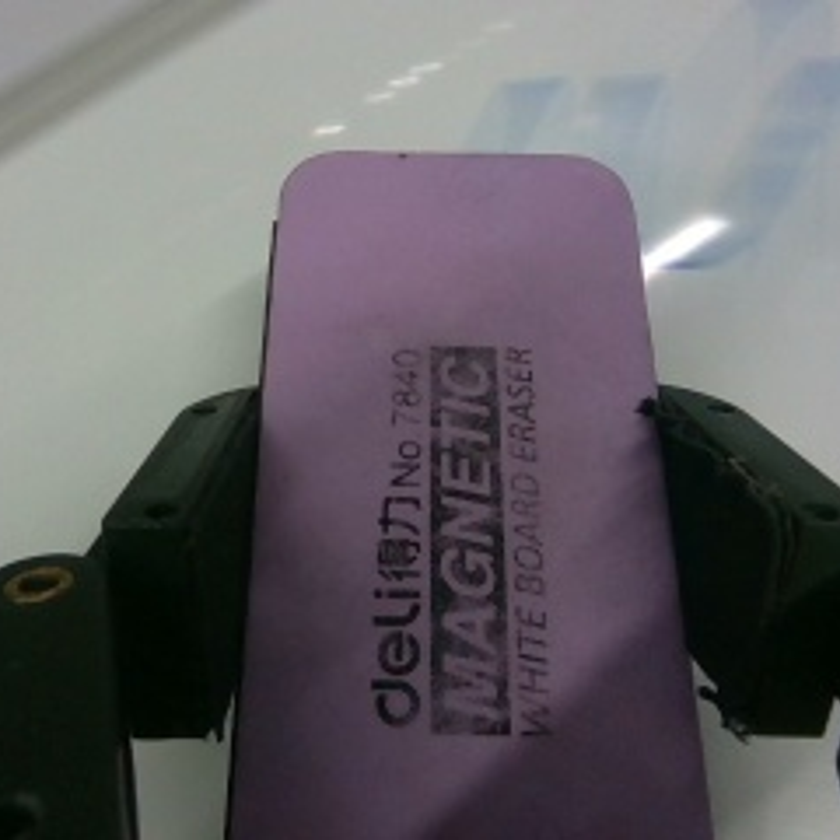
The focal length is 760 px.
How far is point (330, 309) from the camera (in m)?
0.09
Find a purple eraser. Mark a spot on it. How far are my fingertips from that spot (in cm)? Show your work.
Where the fingertips would meet: pixel (446, 471), depth ≈ 11.4 cm
Purple eraser: pixel (467, 708), depth ≈ 7.5 cm
Forward = object depth - fingertip depth = 7.5 - 11.4 = -3.9 cm
Right of the fingertips ≈ -0.1 cm
Down from the fingertips ≈ 2.1 cm
Straight-line distance = √(forward² + right² + down²) = √((-3.9)² + (-0.1)² + 2.1²) = 4.4 cm
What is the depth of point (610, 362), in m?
0.09
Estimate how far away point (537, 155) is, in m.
0.10
